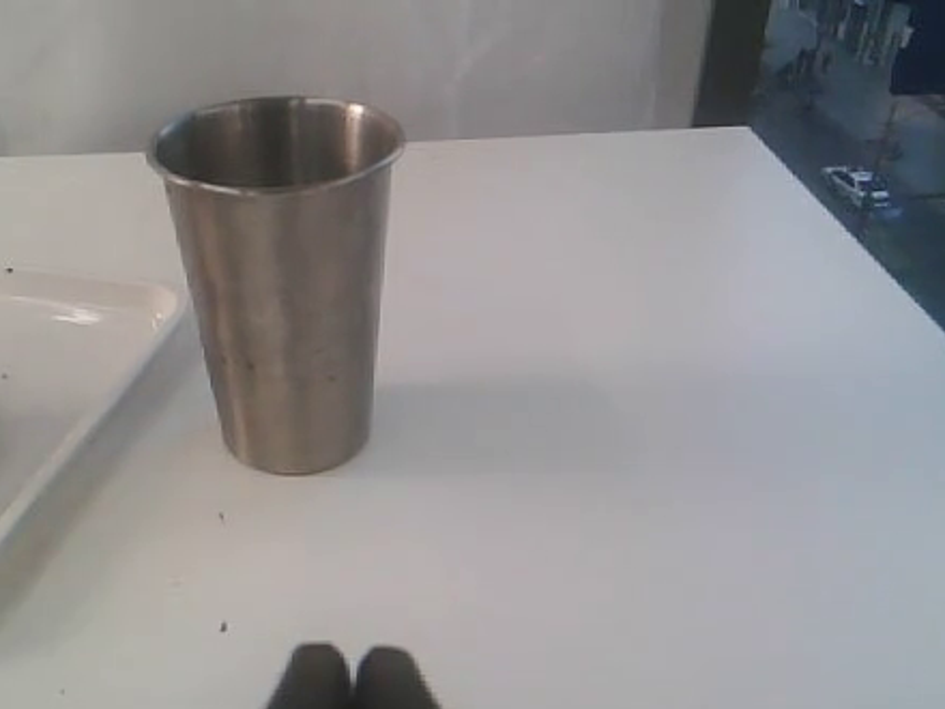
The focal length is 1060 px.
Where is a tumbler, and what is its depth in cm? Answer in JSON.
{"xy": [280, 282], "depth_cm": 34.9}
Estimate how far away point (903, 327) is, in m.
0.495
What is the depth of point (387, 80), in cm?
70.5
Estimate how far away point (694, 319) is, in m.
0.509
